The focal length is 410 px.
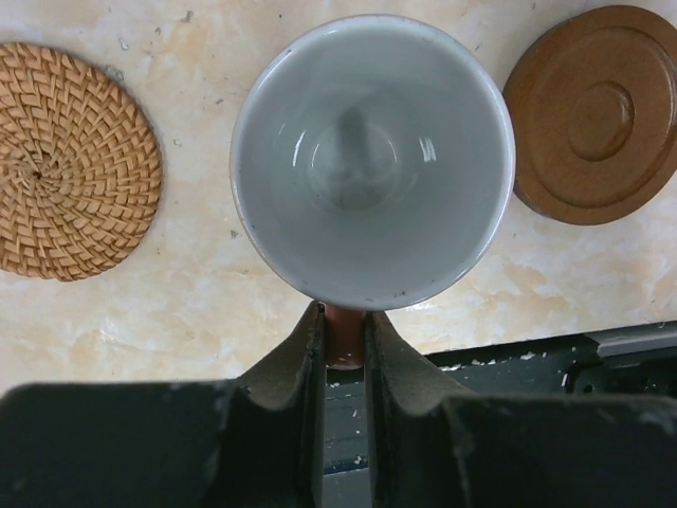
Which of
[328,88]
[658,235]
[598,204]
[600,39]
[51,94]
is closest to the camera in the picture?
[328,88]

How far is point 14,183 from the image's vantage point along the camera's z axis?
189 millimetres

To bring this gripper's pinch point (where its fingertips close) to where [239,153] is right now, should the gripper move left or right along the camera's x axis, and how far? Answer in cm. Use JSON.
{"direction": "left", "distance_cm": 2.5}

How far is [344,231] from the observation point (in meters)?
0.120

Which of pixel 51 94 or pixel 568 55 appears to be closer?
pixel 51 94

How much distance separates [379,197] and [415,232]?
0.74 inches

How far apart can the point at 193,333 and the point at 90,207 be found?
0.270 feet

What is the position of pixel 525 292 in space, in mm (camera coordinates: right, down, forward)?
(110, 23, 249)

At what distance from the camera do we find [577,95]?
21.0 centimetres

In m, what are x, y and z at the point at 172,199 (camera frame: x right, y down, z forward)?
(-0.085, -0.028, 0.206)

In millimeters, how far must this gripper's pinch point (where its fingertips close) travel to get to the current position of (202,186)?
106

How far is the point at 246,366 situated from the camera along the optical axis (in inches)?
9.34

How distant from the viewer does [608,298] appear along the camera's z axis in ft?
0.848

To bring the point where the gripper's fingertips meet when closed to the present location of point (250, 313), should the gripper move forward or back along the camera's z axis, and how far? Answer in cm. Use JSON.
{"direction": "forward", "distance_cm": 7.9}

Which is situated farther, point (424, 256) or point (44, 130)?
point (44, 130)

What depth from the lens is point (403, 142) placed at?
0.399 ft

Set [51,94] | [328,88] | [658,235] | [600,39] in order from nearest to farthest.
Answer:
[328,88] → [51,94] → [600,39] → [658,235]

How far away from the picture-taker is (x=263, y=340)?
234 mm

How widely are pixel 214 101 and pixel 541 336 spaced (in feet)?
0.763

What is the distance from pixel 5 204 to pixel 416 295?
7.94 inches

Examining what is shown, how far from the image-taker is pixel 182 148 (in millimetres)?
200

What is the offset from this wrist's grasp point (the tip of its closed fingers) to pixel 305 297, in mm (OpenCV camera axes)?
(-22, 5, 81)

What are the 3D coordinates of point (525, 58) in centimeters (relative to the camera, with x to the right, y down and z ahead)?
(9.1, -9.8, 20.5)

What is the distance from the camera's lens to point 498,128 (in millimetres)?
96

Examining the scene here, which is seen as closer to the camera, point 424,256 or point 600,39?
point 424,256

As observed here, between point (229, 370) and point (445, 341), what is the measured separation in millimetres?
129

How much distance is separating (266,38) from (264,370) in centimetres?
16.5
